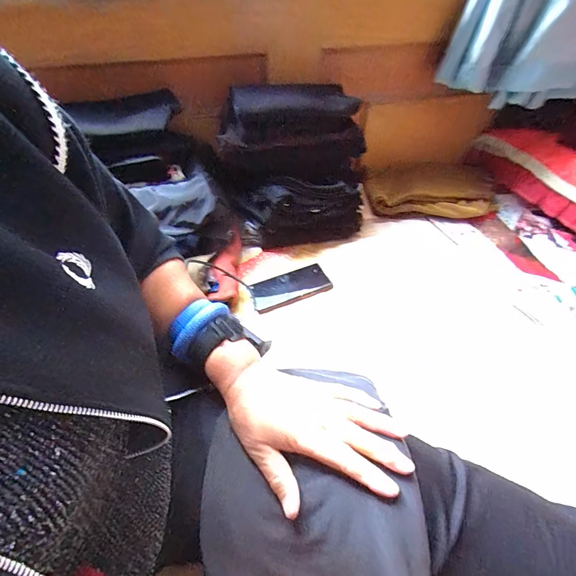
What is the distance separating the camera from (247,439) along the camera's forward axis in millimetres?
312

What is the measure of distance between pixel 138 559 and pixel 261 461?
11.6 cm

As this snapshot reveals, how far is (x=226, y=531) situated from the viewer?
0.30m

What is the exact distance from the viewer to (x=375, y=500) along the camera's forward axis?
29.1cm

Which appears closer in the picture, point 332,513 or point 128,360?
point 128,360

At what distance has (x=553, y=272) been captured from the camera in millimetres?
659

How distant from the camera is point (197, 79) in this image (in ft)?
2.29

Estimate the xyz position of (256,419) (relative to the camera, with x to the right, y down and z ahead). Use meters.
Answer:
(-0.030, 0.125, 0.312)

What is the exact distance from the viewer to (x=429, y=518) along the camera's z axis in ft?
0.98

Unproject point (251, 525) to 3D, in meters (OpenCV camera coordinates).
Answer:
(-0.033, 0.217, 0.300)

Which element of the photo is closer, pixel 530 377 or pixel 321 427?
pixel 321 427

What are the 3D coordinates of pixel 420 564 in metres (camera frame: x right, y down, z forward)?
(0.113, 0.236, 0.280)

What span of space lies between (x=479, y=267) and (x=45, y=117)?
71.8 cm

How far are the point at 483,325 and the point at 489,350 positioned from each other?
49 millimetres

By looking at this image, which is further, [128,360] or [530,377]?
[530,377]

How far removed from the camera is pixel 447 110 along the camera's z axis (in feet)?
2.71

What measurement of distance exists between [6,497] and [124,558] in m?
0.14

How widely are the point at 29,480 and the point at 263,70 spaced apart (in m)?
0.75

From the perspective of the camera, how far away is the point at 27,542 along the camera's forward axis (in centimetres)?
16.1

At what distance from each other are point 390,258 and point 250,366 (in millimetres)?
493

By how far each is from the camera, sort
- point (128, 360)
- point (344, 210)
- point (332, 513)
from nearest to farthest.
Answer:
point (128, 360) → point (332, 513) → point (344, 210)

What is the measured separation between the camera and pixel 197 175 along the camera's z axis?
25.80 inches

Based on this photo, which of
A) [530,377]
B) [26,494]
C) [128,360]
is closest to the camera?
[26,494]
